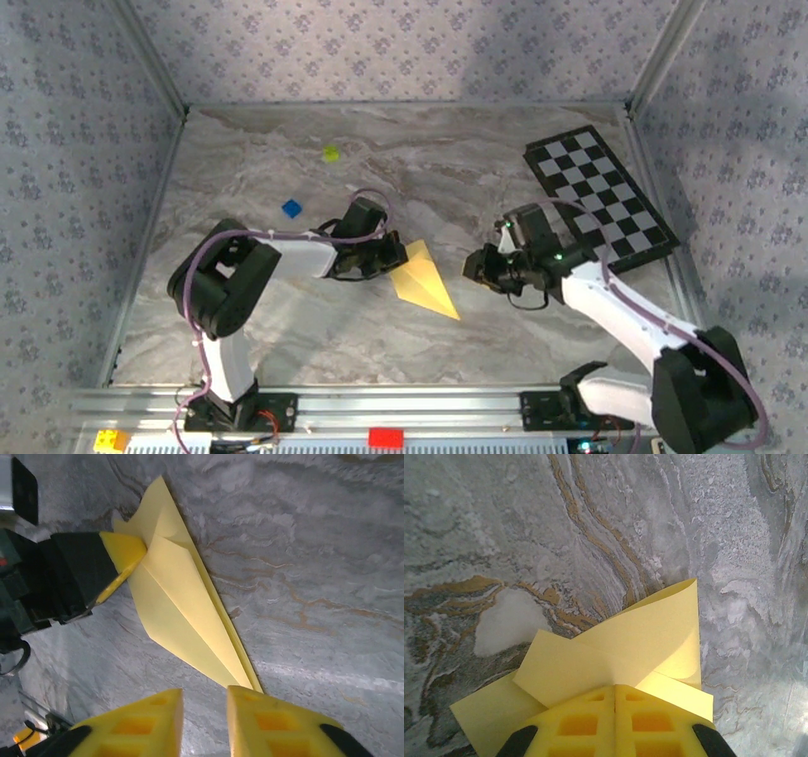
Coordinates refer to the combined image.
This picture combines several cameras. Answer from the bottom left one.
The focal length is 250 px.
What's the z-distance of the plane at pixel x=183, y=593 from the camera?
About 20.1 centimeters.
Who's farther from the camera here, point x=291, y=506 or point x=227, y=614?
Point x=227, y=614.
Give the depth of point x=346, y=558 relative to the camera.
About 12.7 centimeters.
